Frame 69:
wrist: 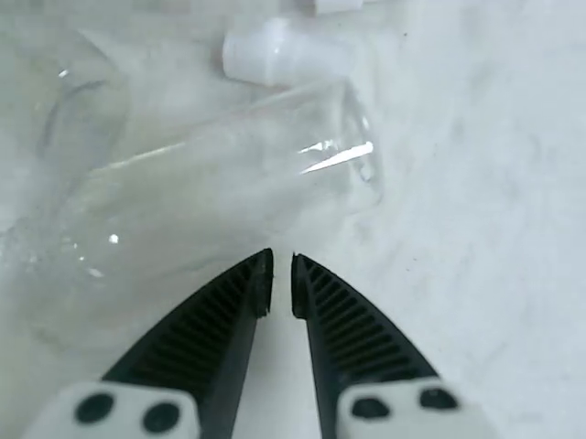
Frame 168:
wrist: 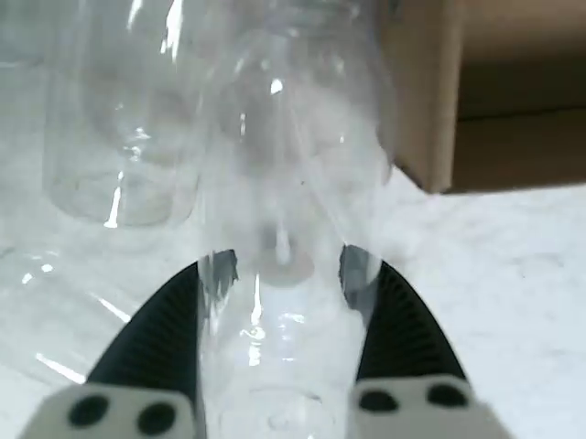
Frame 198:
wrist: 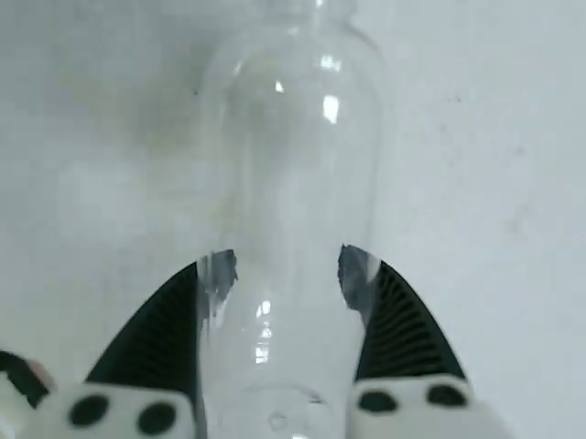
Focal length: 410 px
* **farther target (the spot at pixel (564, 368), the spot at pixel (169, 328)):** The spot at pixel (564, 368).
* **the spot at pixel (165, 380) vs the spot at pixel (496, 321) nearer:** The spot at pixel (165, 380).
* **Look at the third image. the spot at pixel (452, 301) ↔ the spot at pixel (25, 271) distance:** 8 inches.
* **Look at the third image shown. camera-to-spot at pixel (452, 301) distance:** 8 inches.
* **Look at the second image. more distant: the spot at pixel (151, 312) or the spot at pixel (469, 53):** The spot at pixel (469, 53).
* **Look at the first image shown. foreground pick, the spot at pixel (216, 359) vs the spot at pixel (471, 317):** The spot at pixel (216, 359).
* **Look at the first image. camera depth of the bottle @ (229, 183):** 6 inches.
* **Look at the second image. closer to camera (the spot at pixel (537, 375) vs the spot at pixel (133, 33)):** The spot at pixel (133, 33).
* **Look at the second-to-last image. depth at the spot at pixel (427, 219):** 6 inches.
